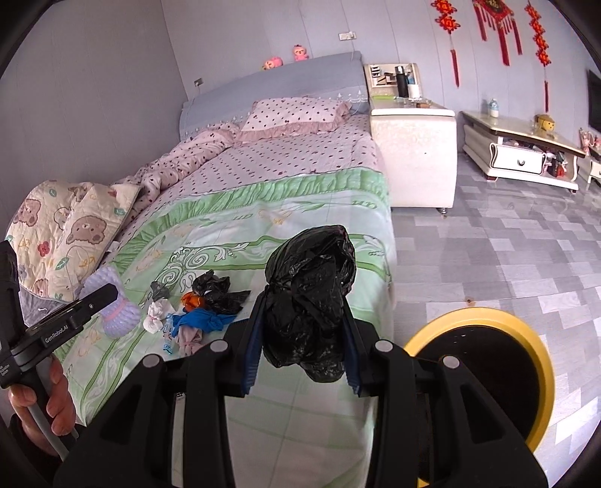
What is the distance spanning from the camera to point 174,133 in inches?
83.52

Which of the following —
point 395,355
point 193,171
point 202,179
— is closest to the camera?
point 395,355

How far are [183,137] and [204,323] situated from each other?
250.7 cm

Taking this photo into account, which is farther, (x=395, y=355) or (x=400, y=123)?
(x=400, y=123)

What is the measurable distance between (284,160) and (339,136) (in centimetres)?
35.5

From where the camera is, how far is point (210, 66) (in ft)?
6.167

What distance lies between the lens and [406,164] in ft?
3.503

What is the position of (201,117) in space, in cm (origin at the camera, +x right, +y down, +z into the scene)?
(-106.3, -133.6, 201.4)

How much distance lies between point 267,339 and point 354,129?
1.345 metres

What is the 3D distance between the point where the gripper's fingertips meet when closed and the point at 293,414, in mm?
210

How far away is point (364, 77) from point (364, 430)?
208.4cm

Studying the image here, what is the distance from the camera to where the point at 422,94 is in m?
1.612

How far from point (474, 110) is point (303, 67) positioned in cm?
169.5

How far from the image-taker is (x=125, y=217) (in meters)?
0.924

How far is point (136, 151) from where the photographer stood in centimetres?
167.5

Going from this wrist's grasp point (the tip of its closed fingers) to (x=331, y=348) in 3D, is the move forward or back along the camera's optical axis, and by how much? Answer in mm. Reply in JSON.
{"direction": "back", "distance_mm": 29}

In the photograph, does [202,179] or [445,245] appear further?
[202,179]

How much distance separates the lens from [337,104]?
1.466 metres

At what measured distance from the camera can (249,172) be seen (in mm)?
1083

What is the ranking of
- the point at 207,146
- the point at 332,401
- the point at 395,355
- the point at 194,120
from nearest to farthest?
the point at 395,355
the point at 332,401
the point at 207,146
the point at 194,120

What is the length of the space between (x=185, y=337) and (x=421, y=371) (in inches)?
15.16

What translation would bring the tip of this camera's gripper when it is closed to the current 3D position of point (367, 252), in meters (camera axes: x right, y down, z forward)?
(0.125, -0.020, 0.302)

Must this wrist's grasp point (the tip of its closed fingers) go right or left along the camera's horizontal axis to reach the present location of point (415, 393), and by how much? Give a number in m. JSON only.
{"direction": "right", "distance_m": 0.032}

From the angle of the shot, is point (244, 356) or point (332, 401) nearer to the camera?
point (244, 356)

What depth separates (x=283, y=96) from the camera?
1686 mm

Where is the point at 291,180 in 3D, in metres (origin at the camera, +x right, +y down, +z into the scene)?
(-0.035, -0.225, 0.798)

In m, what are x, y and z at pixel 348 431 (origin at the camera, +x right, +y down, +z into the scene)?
(0.058, 0.233, 0.213)
